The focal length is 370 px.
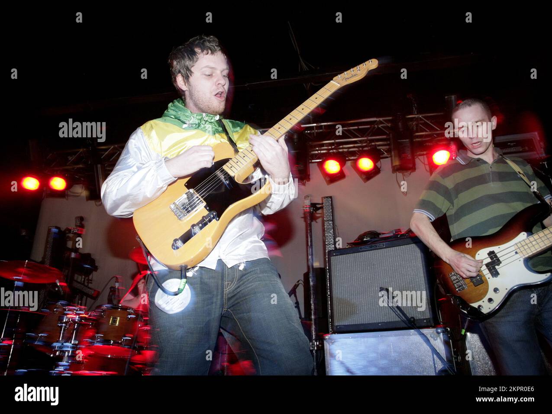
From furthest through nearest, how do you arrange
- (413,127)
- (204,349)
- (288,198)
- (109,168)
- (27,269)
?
1. (109,168)
2. (413,127)
3. (27,269)
4. (288,198)
5. (204,349)

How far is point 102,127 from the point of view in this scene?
21.5 feet

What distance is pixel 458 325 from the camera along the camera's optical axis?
3489 millimetres

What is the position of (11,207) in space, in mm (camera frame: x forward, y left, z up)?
(6738, 4787, -12)

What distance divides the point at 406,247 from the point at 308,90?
3136mm

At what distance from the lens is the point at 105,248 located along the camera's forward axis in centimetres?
786

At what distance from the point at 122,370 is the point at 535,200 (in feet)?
14.9

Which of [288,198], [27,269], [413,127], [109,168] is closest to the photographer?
[288,198]

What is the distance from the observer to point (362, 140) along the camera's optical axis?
6823mm

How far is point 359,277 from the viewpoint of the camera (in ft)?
11.7

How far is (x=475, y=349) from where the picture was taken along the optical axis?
3.23 m

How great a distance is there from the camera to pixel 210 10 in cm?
447

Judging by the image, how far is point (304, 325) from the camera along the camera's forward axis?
545 cm

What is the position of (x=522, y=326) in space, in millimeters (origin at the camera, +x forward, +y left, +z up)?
(2225, -1466, -709)

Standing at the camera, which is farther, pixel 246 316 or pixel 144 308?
pixel 144 308

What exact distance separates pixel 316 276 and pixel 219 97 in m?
4.37

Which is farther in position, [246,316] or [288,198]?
[288,198]

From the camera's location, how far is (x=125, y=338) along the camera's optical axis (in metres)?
4.52

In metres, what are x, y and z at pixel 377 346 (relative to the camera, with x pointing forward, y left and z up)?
(3.23, -0.88, -1.21)

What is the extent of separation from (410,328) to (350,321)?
0.54m

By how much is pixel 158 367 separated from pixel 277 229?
605 centimetres

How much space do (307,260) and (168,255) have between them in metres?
5.60

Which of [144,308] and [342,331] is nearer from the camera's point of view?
[342,331]
